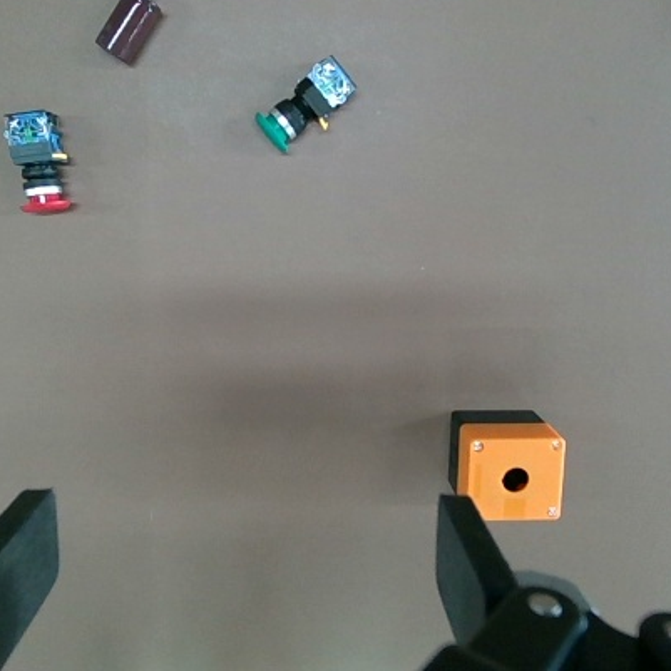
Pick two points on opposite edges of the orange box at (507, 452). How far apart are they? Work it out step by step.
Actual size ≈ 9.0 cm
Edges: (507, 410), (507, 519)
Size in the image = 519 - 410 = 109 px
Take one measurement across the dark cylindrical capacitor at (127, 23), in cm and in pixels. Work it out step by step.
Actual size ≈ 3.2 cm
Edges: (111, 13), (148, 36)
Size in the image = sqrt((148 - 111)^2 + (36 - 13)^2) = 44 px
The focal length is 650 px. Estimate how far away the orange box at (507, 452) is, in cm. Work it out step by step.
Depth = focal length * actual size / size in the image = 650 * 9.0 / 109 = 53.7 cm
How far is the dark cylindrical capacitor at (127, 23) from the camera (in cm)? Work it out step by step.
Depth = focal length * actual size / size in the image = 650 * 3.2 / 44 = 47.3 cm
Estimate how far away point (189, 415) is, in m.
0.575
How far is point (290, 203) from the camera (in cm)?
54.6
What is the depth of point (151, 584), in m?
0.601
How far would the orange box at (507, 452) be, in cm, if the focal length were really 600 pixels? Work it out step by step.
Depth = focal length * actual size / size in the image = 600 * 9.0 / 109 = 49.5 cm
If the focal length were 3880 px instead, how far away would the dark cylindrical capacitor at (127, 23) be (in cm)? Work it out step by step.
Depth = focal length * actual size / size in the image = 3880 * 3.2 / 44 = 282.2 cm
